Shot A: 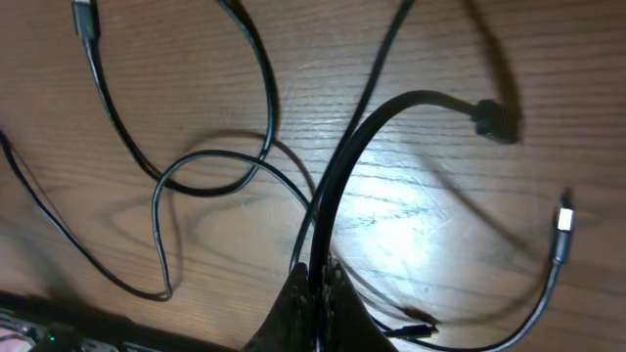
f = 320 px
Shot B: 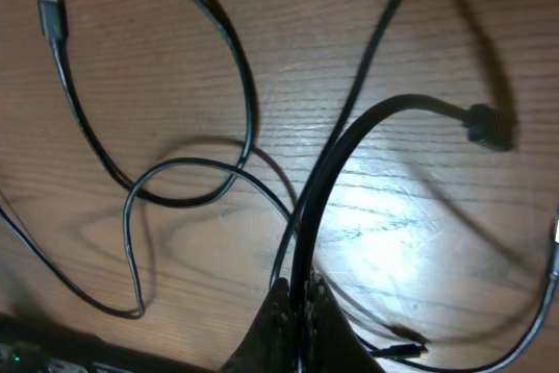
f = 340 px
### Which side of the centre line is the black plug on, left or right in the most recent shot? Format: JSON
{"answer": "right"}

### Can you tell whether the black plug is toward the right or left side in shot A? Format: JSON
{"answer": "right"}

